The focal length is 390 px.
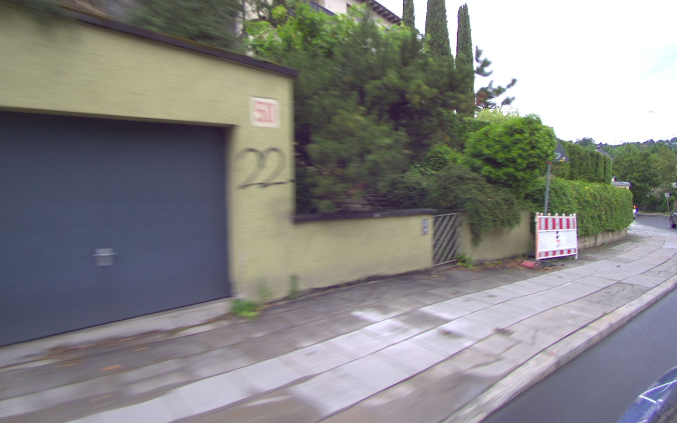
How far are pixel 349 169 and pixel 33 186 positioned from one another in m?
3.19

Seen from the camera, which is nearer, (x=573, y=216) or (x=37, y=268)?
(x=37, y=268)

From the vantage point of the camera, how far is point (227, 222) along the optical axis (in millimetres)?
4945

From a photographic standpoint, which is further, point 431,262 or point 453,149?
point 453,149

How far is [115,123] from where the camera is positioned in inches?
161

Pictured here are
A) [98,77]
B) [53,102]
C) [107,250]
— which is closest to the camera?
[53,102]

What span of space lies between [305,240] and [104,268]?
2.38 meters

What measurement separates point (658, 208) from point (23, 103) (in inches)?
2672

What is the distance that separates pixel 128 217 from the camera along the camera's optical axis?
13.9ft

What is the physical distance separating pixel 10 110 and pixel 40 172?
578mm

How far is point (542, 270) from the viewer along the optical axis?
7680 millimetres

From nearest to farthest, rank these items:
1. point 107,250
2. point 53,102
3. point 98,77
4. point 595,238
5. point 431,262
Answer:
point 53,102 → point 98,77 → point 107,250 → point 431,262 → point 595,238

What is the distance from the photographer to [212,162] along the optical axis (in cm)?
478

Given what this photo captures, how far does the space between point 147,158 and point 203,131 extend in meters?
0.70

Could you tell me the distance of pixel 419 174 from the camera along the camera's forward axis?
34.1ft

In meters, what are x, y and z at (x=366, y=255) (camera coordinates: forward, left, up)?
(6.13, -0.45, -0.66)

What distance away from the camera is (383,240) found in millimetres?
6331

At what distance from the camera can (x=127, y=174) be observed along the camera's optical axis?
4.19 metres

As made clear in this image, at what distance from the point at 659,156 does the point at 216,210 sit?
62.9 meters

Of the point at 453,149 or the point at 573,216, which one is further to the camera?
the point at 453,149

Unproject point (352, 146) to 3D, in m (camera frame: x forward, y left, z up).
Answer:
(4.77, -0.17, 0.77)

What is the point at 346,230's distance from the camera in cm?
582

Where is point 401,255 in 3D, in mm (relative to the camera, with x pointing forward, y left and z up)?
(6639, -1079, -723)
